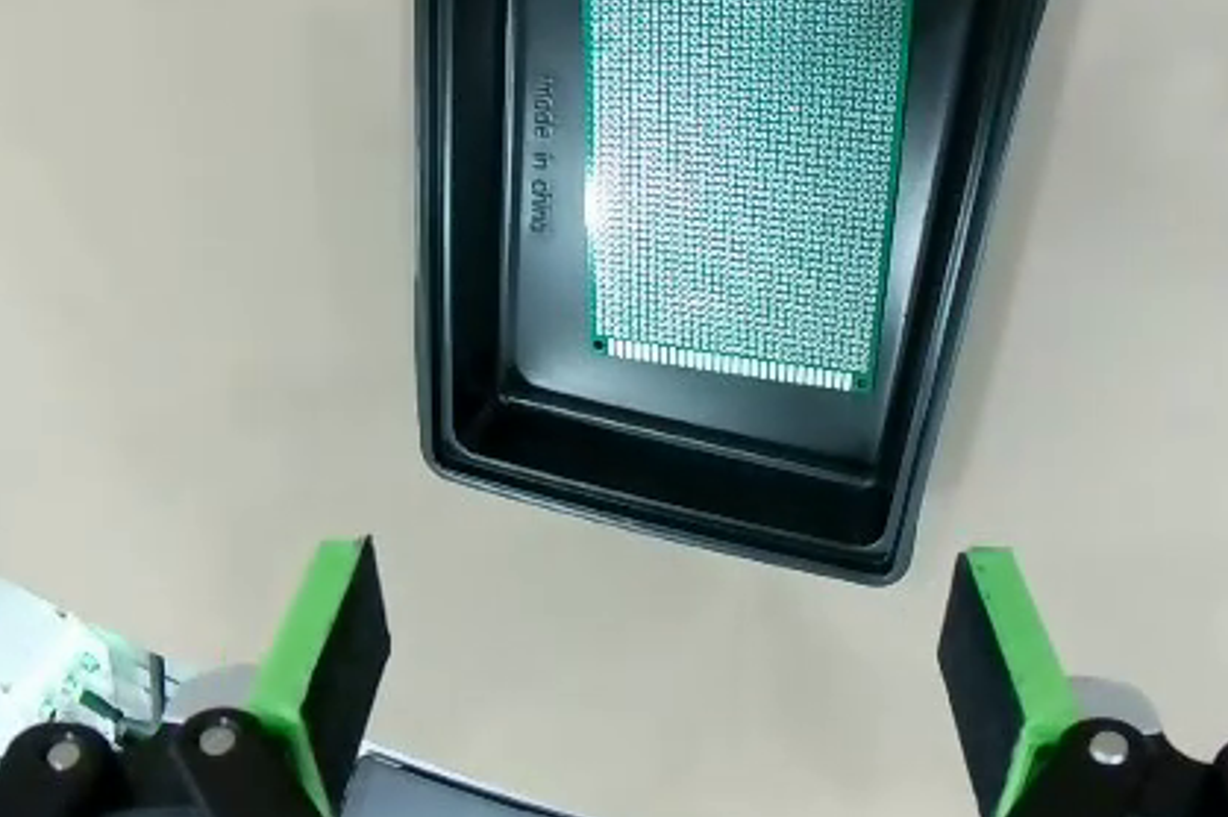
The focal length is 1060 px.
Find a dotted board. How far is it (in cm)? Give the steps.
Position in the image: (744, 42)
Endpoints: (590, 144), (898, 163)
Span in pixels = sqrt((898 - 590)^2 + (163 - 144)^2) = 309 px
Actual span ≈ 7.8 cm
Depth = focal length * actual span / span in pixels = 1060 * 7.8 / 309 = 26.8 cm
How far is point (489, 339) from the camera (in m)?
0.295
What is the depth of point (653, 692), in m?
0.350
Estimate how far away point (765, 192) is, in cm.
26.1
